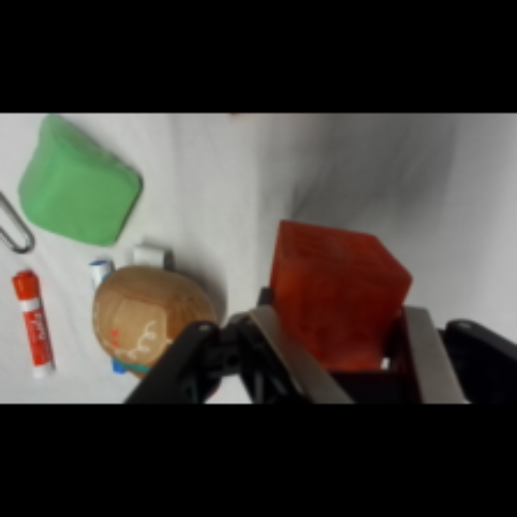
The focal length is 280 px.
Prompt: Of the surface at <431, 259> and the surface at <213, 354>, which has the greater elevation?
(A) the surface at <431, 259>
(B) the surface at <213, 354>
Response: (B) the surface at <213, 354>

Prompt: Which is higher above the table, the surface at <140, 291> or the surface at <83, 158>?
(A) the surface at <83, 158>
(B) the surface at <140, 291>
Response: (B) the surface at <140, 291>

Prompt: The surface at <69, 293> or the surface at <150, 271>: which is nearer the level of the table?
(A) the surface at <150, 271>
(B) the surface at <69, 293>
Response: (B) the surface at <69, 293>

